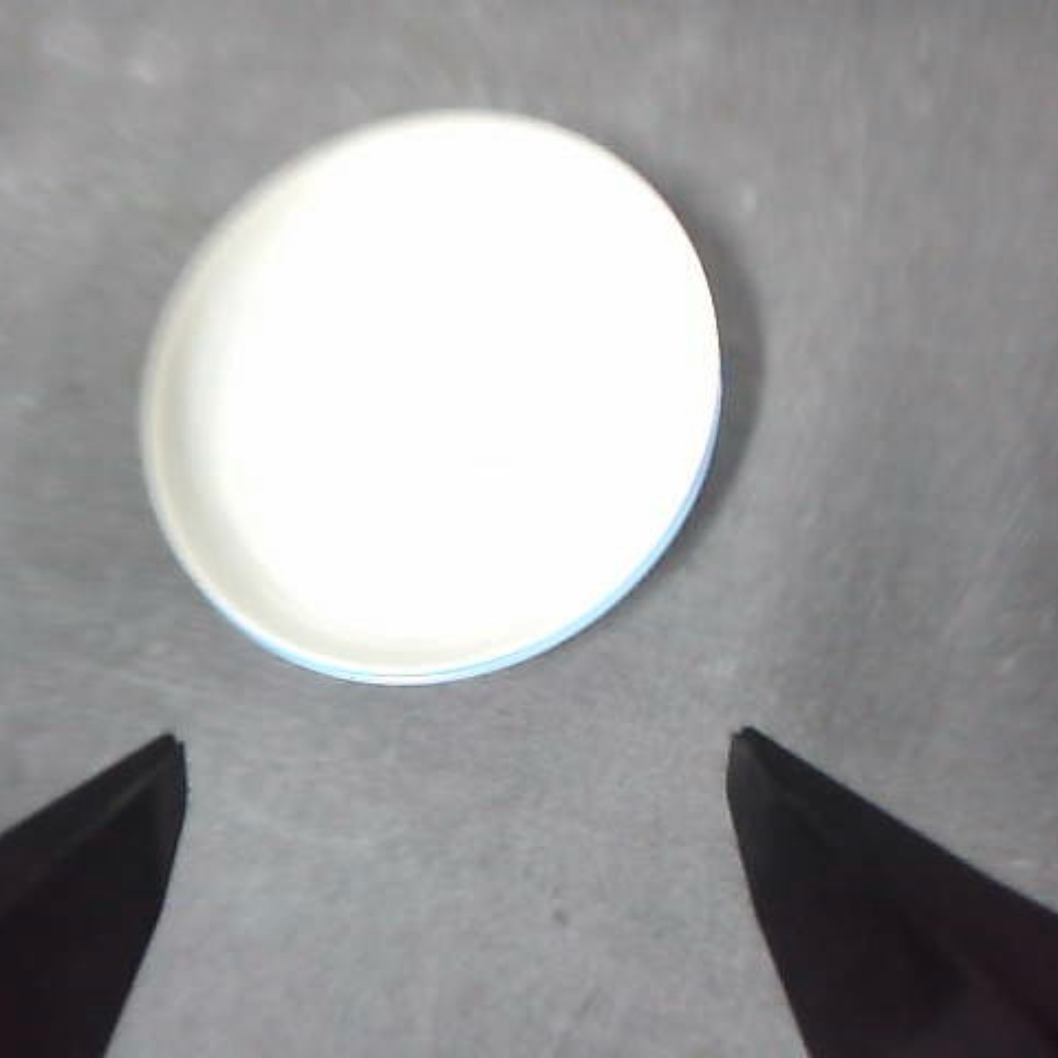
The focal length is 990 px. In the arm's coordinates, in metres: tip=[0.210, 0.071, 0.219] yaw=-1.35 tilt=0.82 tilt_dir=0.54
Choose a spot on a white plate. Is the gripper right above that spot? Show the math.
White plate: pixel (435, 391)
Going straight down, the gripper lands at: (663, 872)
Error right in the picture ≈ -0.070 m
Error up in the picture ≈ 0.169 m
Picture right, in the arm's axes = (cos(yaw), sin(yaw)) = (cos(-1.35), sin(-1.35)) = (0.219, -0.976)
Picture up, in the arm's axes = (-sin(yaw), cos(yaw)) = (0.976, 0.219)
Move = error right × picture right + error up × picture up = -0.070 × (0.219, -0.976) + 0.169 × (0.976, 0.219) = (0.150, 0.105) m
Target = tip + move = (0.210, 0.071) + (0.150, 0.105) = (0.360, 0.176) m
Distance to move = √(0.150² + 0.105²) = 0.183 m
Lined up (within 0.02 m)? 0.183 ≥ 0.02, so no
